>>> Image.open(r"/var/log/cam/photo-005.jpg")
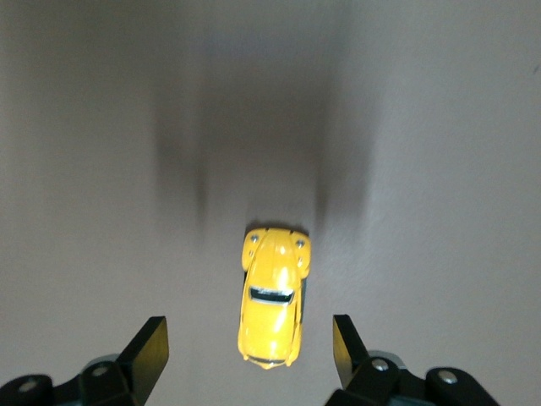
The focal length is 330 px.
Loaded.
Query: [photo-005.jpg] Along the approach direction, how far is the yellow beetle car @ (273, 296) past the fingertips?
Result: Roughly 39 millimetres.
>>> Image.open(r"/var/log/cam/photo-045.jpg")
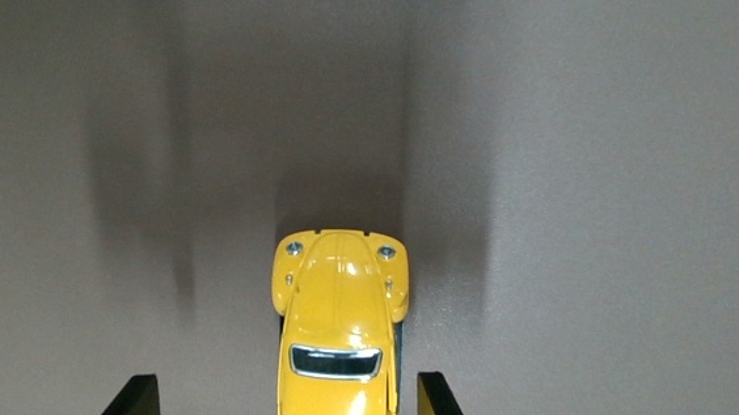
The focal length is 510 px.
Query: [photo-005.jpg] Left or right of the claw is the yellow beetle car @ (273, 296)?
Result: It's right for the yellow beetle car @ (273, 296).
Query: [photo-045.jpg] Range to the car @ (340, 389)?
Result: It's roughly 153 millimetres from the lens.
